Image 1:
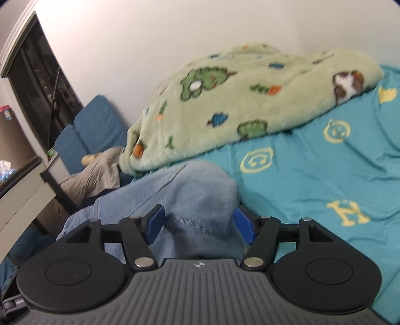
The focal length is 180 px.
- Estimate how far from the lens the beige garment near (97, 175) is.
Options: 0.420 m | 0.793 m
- 0.793 m
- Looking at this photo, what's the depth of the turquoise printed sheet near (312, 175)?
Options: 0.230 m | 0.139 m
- 0.230 m
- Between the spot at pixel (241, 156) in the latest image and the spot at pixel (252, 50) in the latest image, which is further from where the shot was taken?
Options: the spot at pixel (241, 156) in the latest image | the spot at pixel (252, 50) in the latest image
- the spot at pixel (252, 50) in the latest image
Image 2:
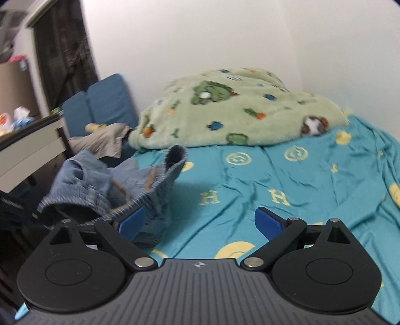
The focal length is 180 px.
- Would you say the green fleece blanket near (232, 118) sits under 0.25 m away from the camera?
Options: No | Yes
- No
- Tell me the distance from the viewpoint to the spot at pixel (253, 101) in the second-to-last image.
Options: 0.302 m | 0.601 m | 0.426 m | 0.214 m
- 0.426 m
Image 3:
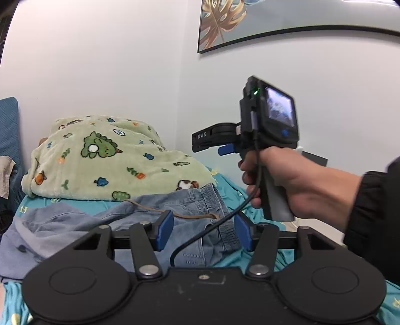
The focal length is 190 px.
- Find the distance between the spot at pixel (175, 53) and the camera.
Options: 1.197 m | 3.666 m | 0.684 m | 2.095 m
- 1.197 m
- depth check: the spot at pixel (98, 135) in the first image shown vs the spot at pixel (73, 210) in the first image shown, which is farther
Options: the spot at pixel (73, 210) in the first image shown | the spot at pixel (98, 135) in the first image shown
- the spot at pixel (98, 135) in the first image shown
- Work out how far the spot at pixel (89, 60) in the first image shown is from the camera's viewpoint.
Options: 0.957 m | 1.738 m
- 0.957 m
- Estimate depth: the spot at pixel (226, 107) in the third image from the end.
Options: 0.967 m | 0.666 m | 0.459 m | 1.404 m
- 0.459 m
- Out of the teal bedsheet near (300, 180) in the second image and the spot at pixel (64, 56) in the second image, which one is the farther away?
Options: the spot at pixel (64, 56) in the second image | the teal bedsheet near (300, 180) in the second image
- the spot at pixel (64, 56) in the second image
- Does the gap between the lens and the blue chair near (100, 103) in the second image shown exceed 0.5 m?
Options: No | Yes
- Yes
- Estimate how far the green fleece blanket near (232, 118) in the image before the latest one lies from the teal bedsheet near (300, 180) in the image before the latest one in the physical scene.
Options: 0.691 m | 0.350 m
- 0.350 m
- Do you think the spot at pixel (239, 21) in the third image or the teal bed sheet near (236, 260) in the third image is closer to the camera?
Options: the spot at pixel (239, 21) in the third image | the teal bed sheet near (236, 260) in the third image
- the teal bed sheet near (236, 260) in the third image
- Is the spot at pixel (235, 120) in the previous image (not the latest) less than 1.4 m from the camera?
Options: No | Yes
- Yes
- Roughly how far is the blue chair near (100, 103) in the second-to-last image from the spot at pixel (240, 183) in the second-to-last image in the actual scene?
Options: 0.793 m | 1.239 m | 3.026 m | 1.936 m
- 1.239 m
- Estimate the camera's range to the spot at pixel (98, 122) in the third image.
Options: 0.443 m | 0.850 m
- 0.850 m
